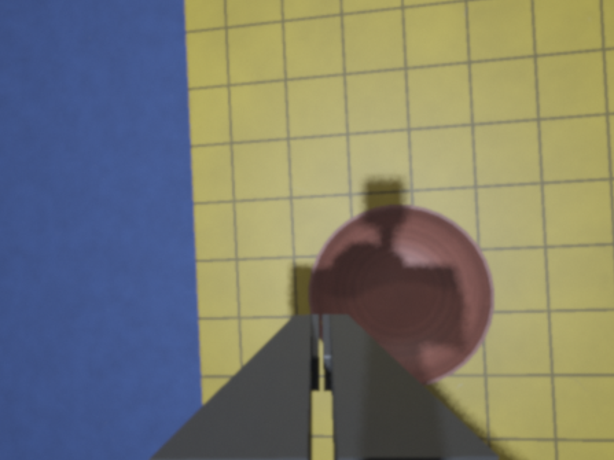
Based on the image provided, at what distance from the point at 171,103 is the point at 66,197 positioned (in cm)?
41.9

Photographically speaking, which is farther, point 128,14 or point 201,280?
point 128,14

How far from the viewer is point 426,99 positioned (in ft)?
1.534

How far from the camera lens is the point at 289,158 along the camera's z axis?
19.25 inches

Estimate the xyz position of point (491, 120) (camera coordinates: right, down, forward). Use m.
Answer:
(0.171, -0.102, 0.458)

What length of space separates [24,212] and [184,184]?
512 mm

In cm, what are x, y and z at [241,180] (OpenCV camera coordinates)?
(-6.6, -4.9, 49.7)

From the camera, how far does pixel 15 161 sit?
59.02 inches

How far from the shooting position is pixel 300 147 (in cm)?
48.7

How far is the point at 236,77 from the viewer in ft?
1.632

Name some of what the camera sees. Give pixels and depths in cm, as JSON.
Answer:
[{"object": "bowl", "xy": [408, 287], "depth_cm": 46.6}]

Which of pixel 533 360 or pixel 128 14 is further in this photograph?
pixel 128 14

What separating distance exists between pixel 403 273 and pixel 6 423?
153.3 centimetres

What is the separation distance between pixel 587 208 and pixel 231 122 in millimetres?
344

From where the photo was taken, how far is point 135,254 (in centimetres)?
143.7

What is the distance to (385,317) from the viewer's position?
18.49 inches

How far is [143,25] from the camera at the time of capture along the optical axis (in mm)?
1434

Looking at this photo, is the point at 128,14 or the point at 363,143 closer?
the point at 363,143
